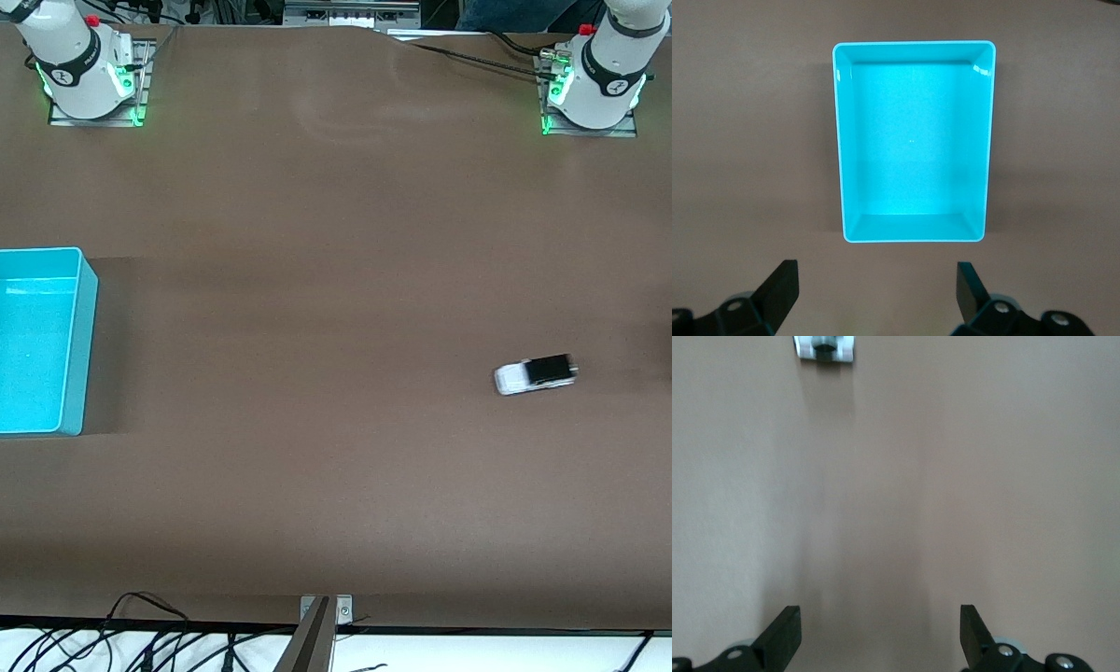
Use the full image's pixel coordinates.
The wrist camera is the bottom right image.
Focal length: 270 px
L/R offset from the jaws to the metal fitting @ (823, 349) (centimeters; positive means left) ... +6
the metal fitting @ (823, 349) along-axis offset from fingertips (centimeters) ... 10
